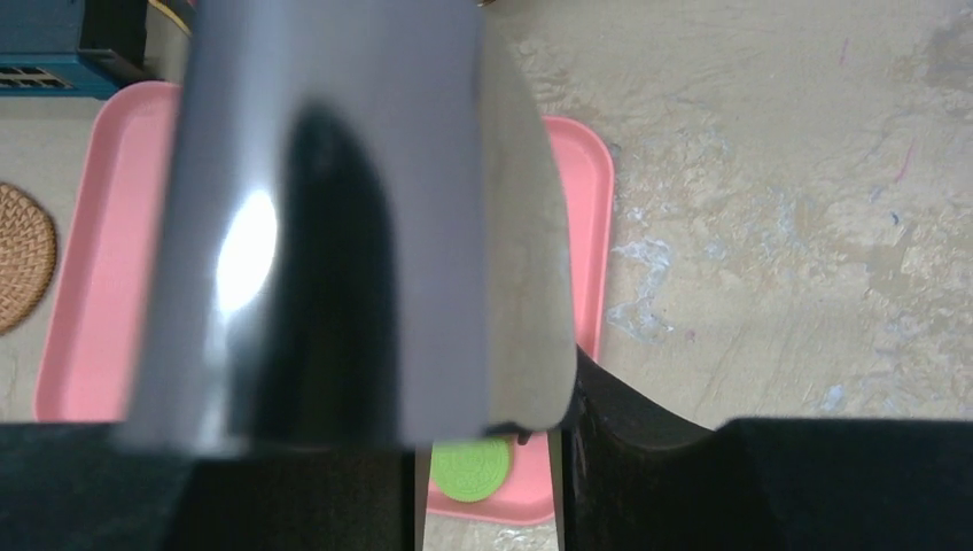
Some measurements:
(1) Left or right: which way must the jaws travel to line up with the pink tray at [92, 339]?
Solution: left
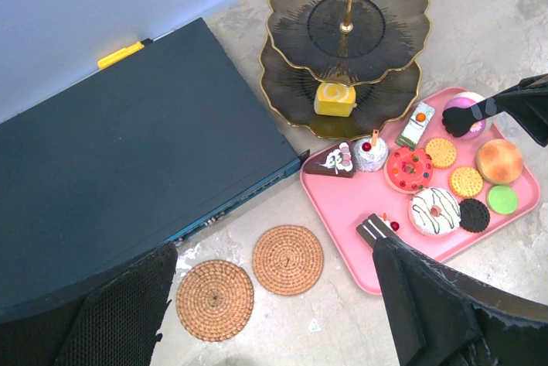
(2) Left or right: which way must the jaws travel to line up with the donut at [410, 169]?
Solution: right
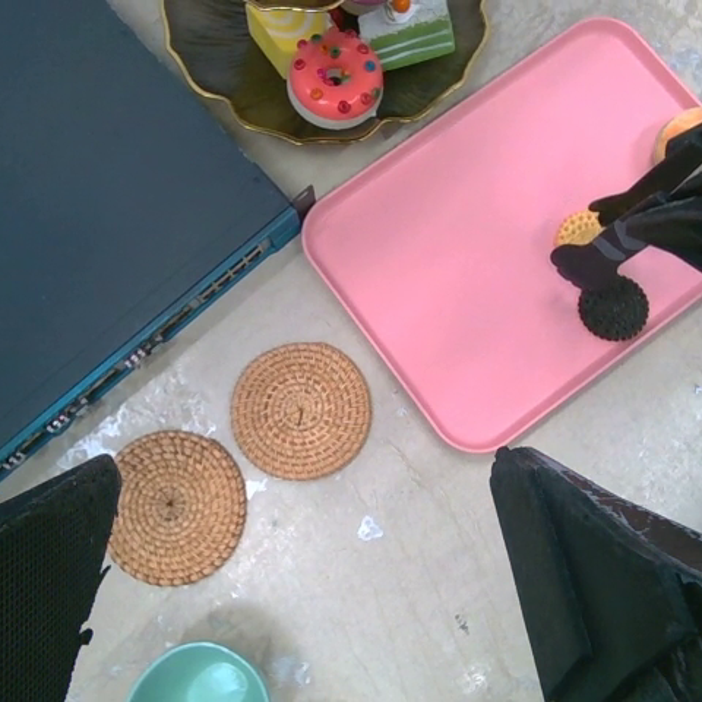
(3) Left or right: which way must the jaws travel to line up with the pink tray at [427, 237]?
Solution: right
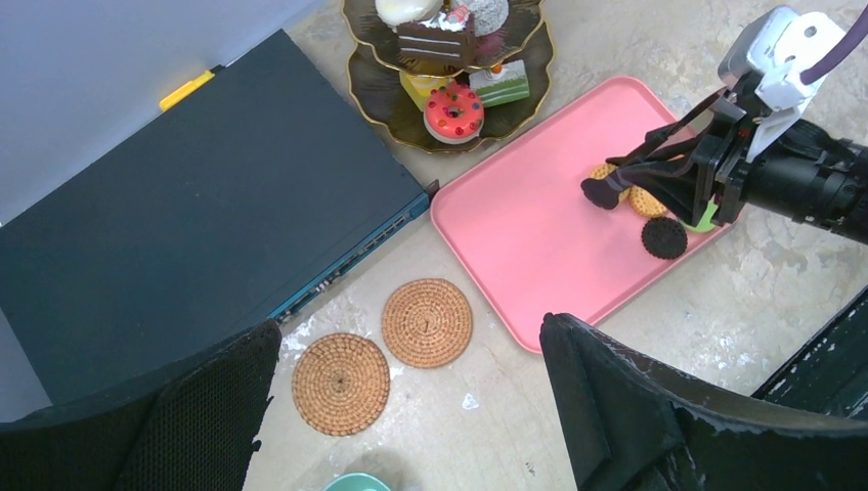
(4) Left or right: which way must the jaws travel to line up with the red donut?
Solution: right
